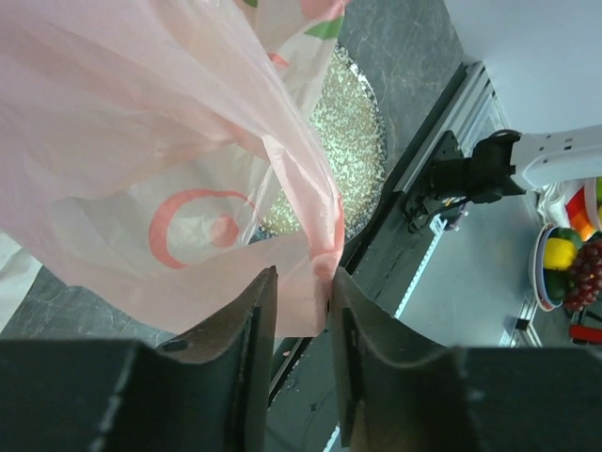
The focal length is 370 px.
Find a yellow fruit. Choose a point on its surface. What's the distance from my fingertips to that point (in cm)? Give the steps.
Where the fingertips would meet: at (302, 273), depth ~ 14.9 cm
Yellow fruit: at (561, 251), depth ~ 83.1 cm
Forward = object depth - fingertip depth = 83.1 - 14.9 = 68.2 cm
Right of the fingertips ~ 58.2 cm
Down from the fingertips ~ 3.7 cm
Straight-line distance = sqrt(forward**2 + right**2 + down**2) = sqrt(68.2**2 + 58.2**2 + 3.7**2) = 89.7 cm
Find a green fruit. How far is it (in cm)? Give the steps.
Location: (557, 280)
Edges: (554, 300), (557, 271)
Apparent size = sqrt((557 - 554)**2 + (300 - 271)**2) = 29 px
True size ~ 6.9 cm
Distance from the camera = focal length * true size / apparent size = 370 * 6.9 / 29 = 88.0 cm
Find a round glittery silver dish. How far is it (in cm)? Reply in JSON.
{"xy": [348, 121], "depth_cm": 48.9}
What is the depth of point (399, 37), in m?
0.57
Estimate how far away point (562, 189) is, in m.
0.92
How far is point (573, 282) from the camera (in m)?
0.82
